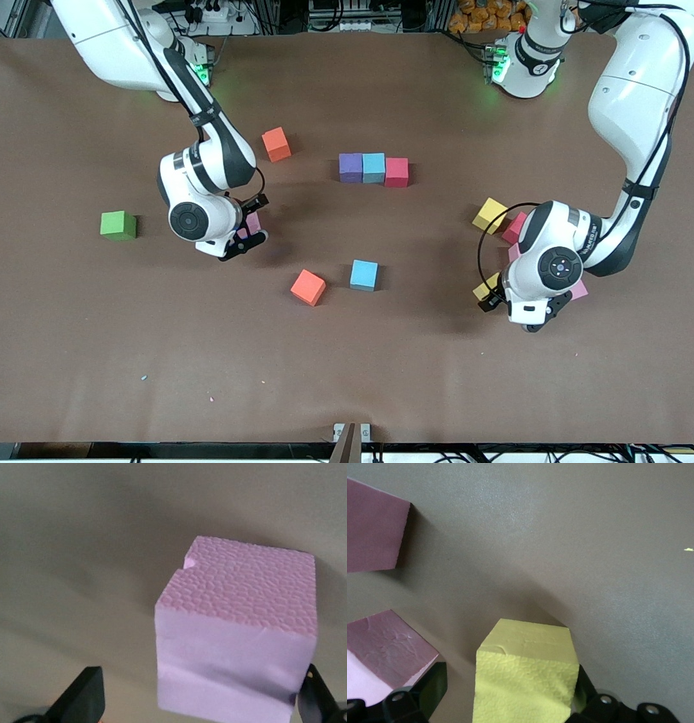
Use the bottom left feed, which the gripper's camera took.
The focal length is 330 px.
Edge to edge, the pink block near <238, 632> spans 5.7 centimeters.
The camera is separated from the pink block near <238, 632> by 11.4 centimeters.
